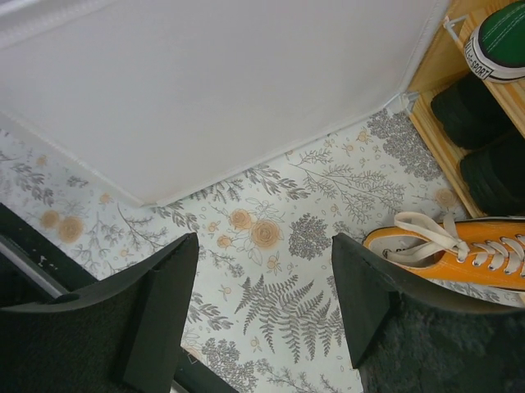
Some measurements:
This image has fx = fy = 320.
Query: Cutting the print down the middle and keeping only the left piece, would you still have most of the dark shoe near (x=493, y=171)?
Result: no
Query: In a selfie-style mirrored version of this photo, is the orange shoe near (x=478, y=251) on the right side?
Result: no
